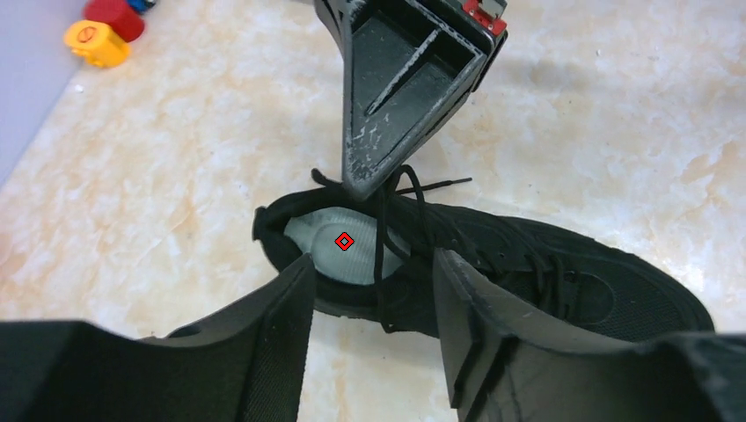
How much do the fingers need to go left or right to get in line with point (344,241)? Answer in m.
left by 0.022
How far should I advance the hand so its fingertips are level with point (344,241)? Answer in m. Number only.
0.060
